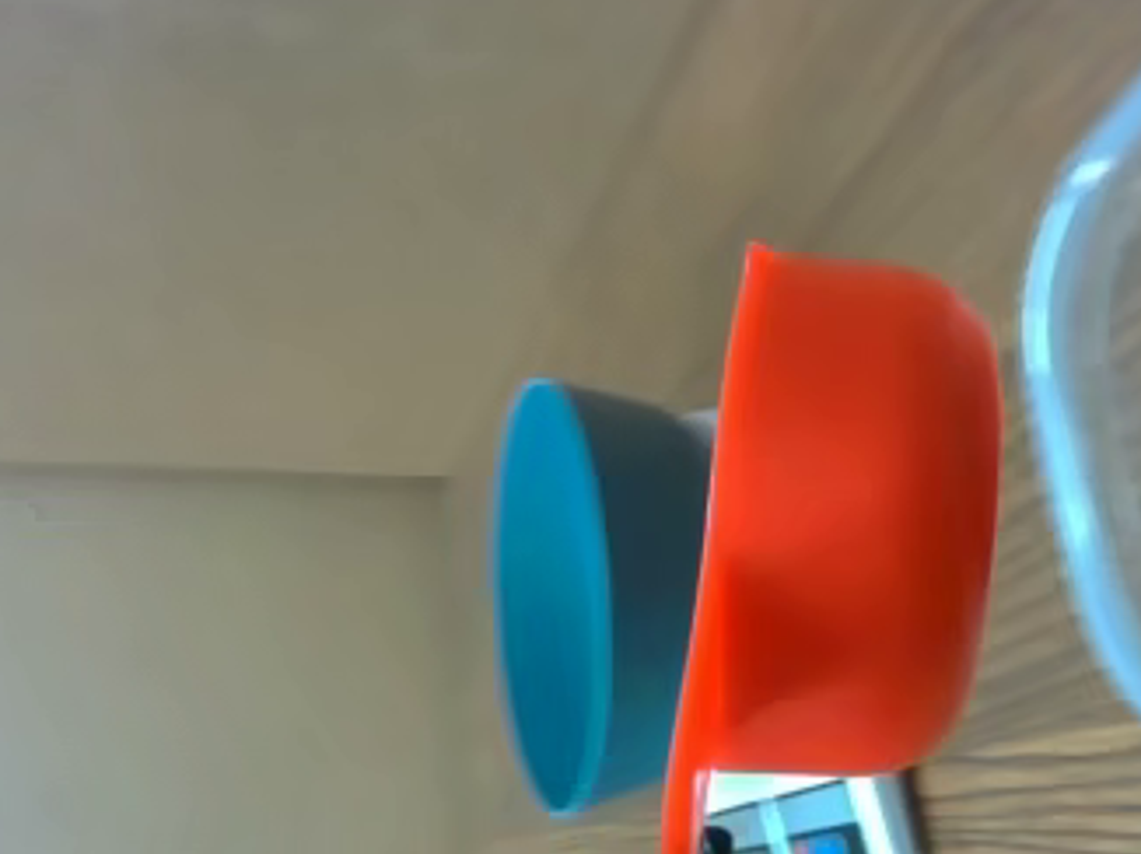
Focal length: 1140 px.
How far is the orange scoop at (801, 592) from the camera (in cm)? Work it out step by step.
Actual span ≈ 2.8 cm
Endpoints: (701, 578), (982, 618)
Apparent span = √((982 − 701)² + (618 − 578)²) = 284 px
Depth = focal length × actual span / apparent span = 1140 × 2.8 / 284 = 11.2 cm
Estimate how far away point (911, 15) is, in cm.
38.3
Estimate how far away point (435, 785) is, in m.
1.173
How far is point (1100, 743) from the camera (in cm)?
30.5
